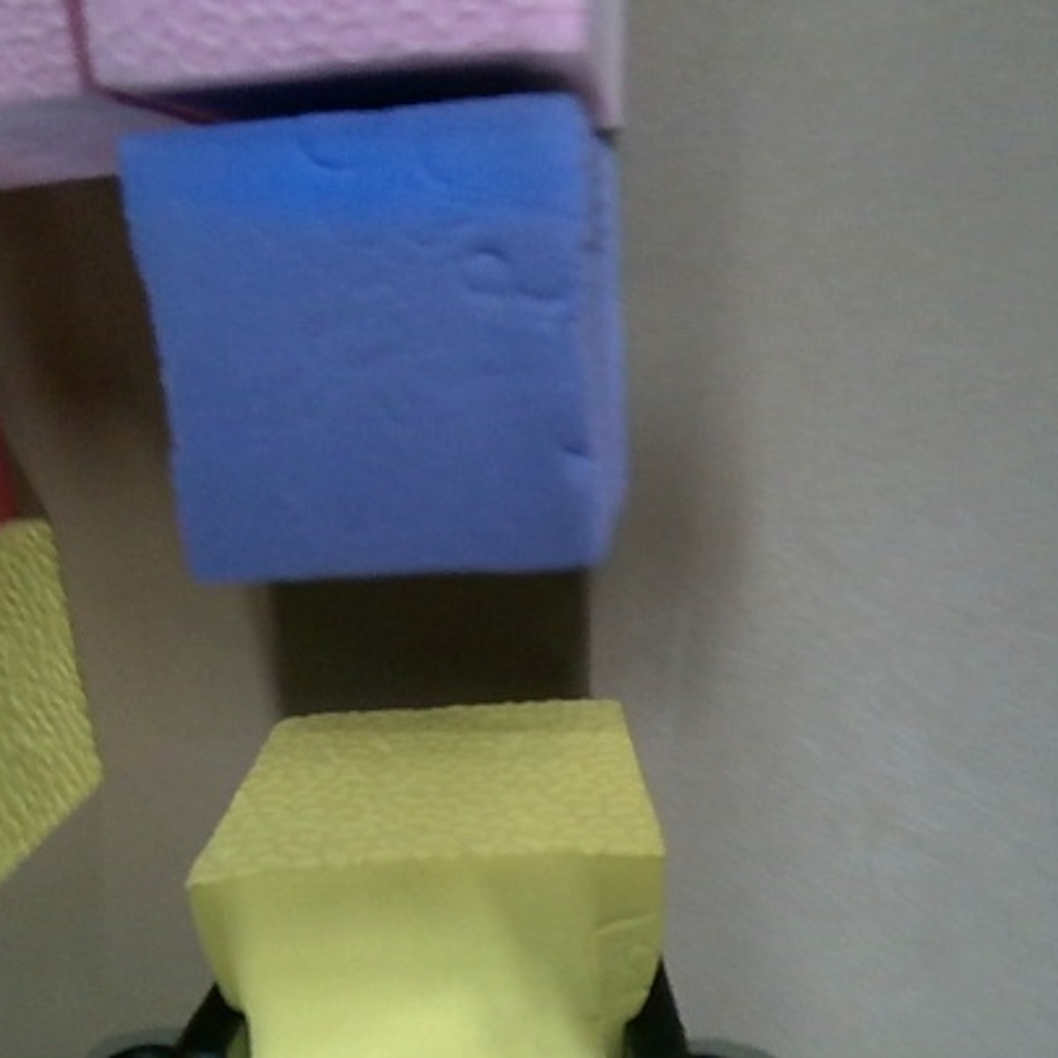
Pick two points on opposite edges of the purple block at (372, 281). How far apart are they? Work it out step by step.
Real size: about 5.8 cm
Edges: (365, 107), (384, 572)
Size in pixels = sqrt((384 - 365)^2 + (572 - 107)^2) = 465 px
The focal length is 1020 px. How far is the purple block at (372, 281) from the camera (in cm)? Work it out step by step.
Depth = focal length * real size / size in pixels = 1020 * 5.8 / 465 = 12.7 cm
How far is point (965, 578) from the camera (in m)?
0.184
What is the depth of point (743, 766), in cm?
20.2
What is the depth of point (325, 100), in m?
0.124
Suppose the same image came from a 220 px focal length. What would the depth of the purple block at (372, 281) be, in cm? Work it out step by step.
Depth = focal length * real size / size in pixels = 220 * 5.8 / 465 = 2.7 cm
